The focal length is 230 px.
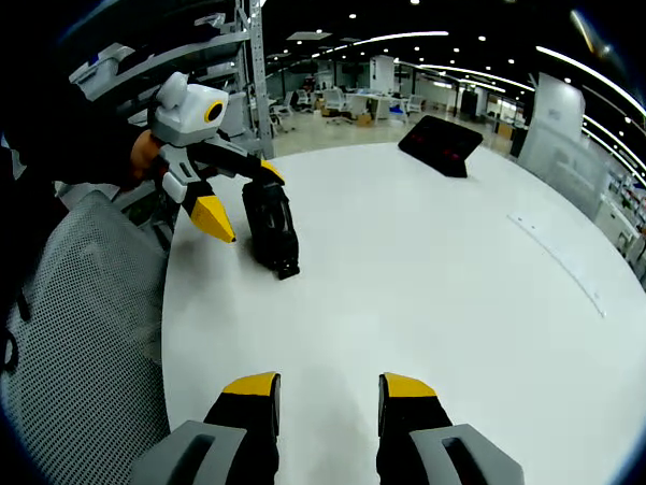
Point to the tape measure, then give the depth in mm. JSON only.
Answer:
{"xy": [270, 228], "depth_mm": 230}

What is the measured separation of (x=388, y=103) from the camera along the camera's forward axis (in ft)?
12.145

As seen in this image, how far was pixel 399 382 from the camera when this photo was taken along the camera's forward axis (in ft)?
0.275

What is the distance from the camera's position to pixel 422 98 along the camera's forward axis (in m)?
4.093

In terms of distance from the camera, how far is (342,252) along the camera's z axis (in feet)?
0.888

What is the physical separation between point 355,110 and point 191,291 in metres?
4.394

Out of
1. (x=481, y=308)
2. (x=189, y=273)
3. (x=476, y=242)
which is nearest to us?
(x=481, y=308)

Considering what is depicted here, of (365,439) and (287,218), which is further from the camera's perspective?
(287,218)

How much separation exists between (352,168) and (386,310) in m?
0.351

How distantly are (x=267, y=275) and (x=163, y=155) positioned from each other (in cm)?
17.7

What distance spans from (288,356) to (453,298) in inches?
6.99

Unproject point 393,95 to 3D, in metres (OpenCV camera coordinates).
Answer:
(1.490, -3.231, 4.018)

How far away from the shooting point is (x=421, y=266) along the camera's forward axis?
24.8 centimetres

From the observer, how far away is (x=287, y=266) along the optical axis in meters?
0.242

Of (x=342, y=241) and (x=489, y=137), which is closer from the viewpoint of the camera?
(x=342, y=241)

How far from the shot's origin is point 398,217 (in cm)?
32.5

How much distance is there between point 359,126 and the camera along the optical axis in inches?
141.64

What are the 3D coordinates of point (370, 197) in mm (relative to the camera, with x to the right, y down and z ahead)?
(79, -76, 371)

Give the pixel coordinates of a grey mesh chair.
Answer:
(80, 343)
